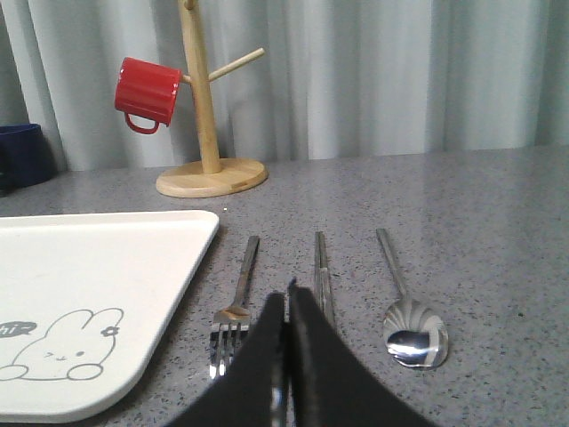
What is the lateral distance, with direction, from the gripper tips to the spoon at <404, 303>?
right 7.7 centimeters
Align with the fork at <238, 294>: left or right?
left
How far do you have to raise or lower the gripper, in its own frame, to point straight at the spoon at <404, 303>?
down 9.2 centimeters
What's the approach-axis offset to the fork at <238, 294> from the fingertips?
17.9 centimeters
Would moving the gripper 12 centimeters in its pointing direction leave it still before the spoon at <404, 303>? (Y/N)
Y
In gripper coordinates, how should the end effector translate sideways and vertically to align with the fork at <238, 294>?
left 3.6 centimeters, then down 10.5 centimeters
